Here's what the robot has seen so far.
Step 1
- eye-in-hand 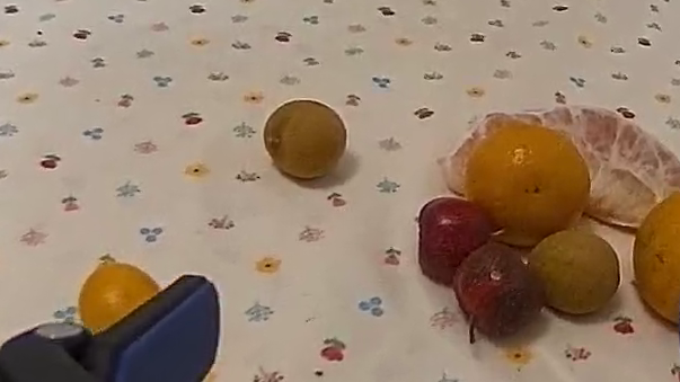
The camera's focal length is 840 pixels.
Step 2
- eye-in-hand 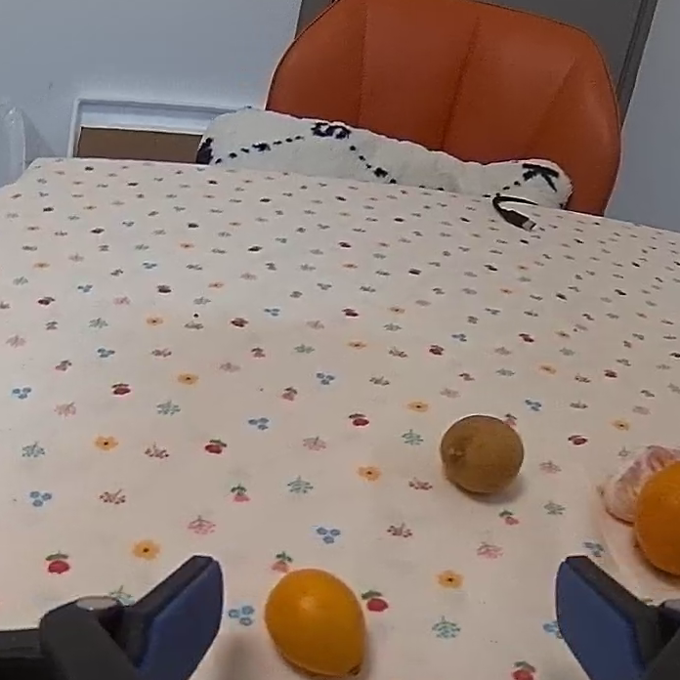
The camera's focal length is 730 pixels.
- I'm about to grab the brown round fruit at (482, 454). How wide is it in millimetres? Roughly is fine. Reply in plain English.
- Approximately 28 mm.
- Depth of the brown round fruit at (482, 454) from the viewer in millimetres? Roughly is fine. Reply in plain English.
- Close to 241 mm.
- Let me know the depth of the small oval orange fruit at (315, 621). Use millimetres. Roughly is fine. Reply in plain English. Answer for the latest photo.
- Roughly 169 mm from the viewpoint.
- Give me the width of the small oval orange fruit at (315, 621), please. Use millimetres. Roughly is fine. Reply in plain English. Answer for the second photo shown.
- Around 25 mm, I'd say.
